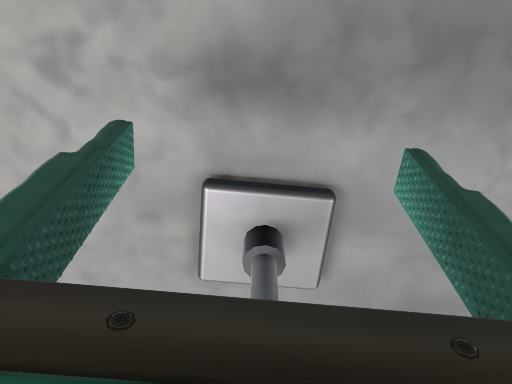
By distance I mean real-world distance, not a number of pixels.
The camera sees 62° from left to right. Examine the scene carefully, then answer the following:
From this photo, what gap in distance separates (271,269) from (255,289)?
2.0 cm

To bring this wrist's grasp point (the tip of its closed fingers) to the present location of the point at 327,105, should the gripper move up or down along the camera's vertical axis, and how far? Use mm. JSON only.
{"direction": "up", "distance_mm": 38}

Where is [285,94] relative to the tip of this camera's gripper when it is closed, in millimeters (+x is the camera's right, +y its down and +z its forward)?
(13, -44, 57)

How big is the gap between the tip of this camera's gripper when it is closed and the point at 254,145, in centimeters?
7.3

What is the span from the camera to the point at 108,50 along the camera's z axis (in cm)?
25.4

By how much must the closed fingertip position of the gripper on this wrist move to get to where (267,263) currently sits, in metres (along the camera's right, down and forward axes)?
(0.001, 0.060, 0.052)

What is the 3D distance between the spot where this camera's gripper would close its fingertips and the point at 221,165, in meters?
0.083

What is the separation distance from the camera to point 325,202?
281mm

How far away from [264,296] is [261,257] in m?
0.037

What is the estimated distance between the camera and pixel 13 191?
0.128 m

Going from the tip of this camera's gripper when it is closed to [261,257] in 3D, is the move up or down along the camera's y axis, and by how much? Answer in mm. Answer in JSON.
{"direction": "down", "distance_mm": 57}

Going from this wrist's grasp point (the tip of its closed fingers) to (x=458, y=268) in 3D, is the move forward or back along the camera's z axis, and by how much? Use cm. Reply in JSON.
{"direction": "back", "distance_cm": 6.4}

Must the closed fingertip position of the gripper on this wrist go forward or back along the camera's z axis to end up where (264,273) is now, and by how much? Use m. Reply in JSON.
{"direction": "forward", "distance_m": 0.043}

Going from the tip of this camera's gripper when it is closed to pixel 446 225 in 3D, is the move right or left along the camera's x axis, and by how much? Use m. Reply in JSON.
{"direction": "right", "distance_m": 0.063}

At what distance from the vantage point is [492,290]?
0.125 m

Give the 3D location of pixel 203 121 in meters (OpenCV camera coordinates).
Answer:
(-0.034, -0.045, 0.273)

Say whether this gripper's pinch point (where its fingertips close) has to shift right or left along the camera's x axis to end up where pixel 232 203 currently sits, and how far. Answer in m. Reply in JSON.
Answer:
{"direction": "left", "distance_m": 0.021}

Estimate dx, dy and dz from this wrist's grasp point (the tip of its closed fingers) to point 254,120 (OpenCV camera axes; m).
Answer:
(-0.007, -0.029, 0.064)

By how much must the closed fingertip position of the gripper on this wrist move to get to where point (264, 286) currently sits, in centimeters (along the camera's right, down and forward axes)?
(-0.1, 7.0, 3.2)
